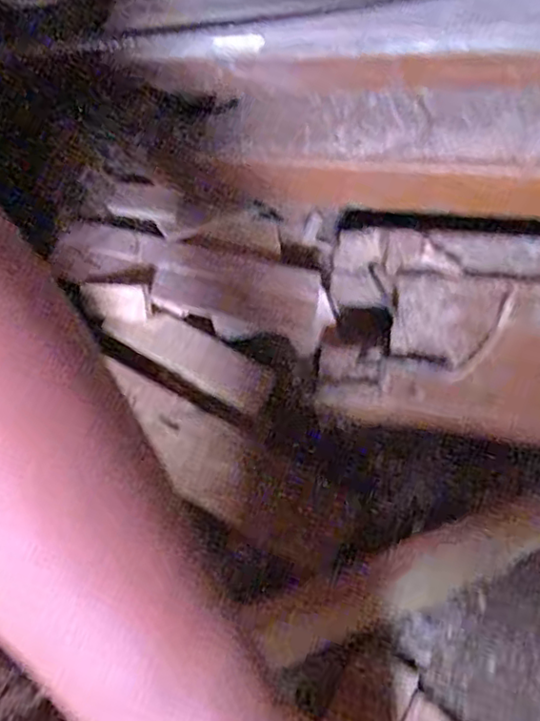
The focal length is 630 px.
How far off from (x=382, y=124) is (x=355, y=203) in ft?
0.19

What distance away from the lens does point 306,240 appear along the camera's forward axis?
48.4 centimetres

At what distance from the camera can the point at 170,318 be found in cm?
44.0

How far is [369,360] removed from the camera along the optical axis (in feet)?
1.33

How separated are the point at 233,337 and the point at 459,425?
0.514 ft

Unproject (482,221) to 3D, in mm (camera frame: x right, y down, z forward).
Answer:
(144, -98, 429)

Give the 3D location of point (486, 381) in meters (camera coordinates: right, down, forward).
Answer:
(0.127, 0.009, 0.383)

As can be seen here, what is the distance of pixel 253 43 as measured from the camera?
36.2 cm

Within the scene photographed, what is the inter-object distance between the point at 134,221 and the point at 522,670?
387 millimetres

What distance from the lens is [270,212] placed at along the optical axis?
487 mm

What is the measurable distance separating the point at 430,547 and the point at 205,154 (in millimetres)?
309

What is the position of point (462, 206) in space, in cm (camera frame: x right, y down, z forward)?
(13.0, -10.7, 42.6)

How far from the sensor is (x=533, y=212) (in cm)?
41.3

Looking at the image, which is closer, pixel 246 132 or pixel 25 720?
pixel 25 720

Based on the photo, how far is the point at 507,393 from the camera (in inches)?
14.97

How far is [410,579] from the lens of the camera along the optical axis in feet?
1.31

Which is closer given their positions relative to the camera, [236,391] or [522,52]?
[522,52]

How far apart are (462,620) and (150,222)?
33.7cm

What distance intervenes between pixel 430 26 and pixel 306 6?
0.08 meters

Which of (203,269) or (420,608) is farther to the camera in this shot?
(203,269)

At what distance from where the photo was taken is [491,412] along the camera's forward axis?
1.259ft

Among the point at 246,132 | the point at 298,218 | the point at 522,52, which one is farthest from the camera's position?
the point at 298,218

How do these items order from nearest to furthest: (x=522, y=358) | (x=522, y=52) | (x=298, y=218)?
(x=522, y=52)
(x=522, y=358)
(x=298, y=218)
